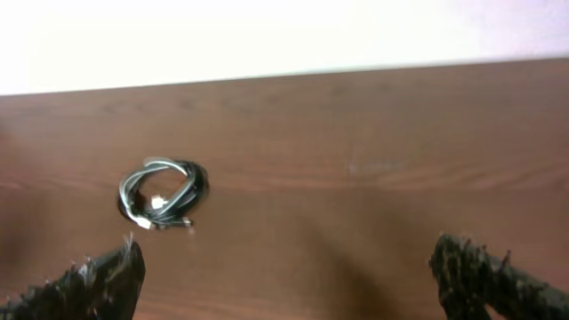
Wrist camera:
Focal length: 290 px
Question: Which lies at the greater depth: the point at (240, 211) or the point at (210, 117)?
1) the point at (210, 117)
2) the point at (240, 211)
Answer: 1

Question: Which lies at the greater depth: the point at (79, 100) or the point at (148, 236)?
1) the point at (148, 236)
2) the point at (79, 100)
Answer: 2

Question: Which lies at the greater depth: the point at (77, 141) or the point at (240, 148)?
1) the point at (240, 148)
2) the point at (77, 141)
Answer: 2

